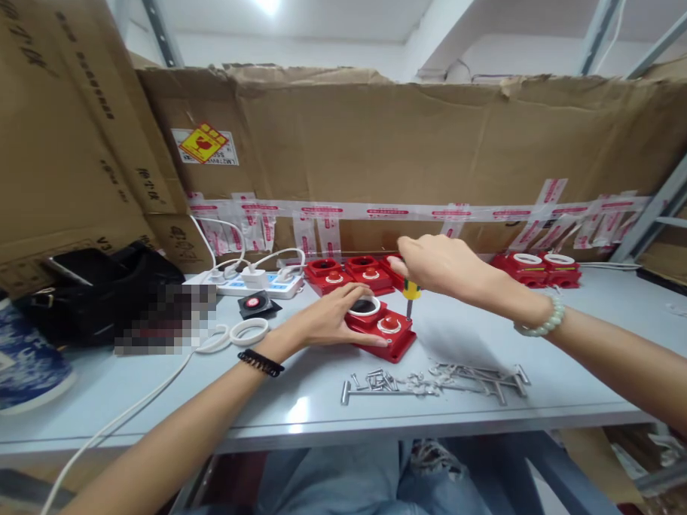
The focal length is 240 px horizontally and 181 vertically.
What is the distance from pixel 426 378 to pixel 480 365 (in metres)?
0.077

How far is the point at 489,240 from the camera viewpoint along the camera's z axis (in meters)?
0.517

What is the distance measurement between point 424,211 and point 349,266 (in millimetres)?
218

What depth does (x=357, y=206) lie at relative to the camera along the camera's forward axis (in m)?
0.471

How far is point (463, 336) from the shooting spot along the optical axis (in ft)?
1.132

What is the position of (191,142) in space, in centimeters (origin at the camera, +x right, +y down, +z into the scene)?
(-26.2, -26.6, 44.9)

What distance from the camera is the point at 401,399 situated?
0.876ft

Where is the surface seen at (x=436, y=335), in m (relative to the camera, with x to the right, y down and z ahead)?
(0.145, 0.160, 0.356)

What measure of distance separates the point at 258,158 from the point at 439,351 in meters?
0.510

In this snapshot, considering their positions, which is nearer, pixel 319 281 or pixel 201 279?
pixel 319 281

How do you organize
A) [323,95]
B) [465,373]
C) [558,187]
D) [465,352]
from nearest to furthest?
[465,373] → [465,352] → [323,95] → [558,187]

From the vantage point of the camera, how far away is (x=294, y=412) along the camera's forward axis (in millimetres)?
270

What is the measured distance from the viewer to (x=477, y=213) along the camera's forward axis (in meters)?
0.462

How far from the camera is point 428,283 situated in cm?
21.3

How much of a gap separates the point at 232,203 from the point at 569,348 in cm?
57.8

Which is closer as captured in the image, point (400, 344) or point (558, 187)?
point (400, 344)

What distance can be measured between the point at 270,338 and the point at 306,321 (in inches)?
1.77

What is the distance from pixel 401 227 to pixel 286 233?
0.251 metres

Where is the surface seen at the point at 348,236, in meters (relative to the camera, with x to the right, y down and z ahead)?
(0.014, -0.060, 0.518)

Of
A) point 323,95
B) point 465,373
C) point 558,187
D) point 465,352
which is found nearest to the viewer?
point 465,373

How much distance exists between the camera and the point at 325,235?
52.9 cm

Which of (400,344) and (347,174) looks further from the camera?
(347,174)

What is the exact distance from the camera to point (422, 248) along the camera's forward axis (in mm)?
225
